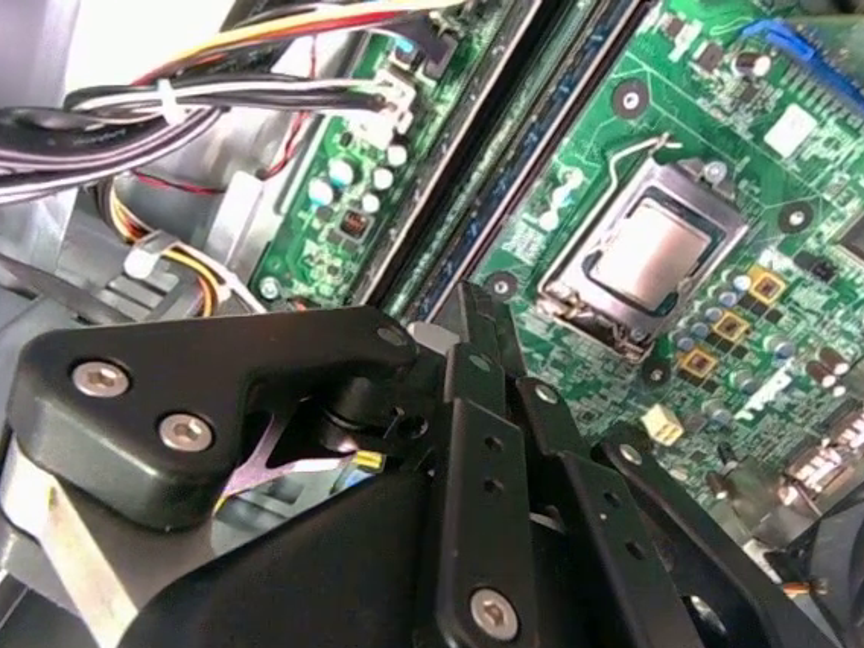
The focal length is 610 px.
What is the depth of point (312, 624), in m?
0.062
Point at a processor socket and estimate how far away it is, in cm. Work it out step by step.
Pixel: (651, 242)
Endpoints: (581, 330), (701, 181)
Size in the image = √((701 − 581)² + (330 − 181)²) = 191 px
True size ≈ 6.6 cm
Depth = focal length × true size / size in the image = 610 × 6.6 / 191 = 21.1 cm
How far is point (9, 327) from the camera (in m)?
0.152
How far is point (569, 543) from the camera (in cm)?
9.1
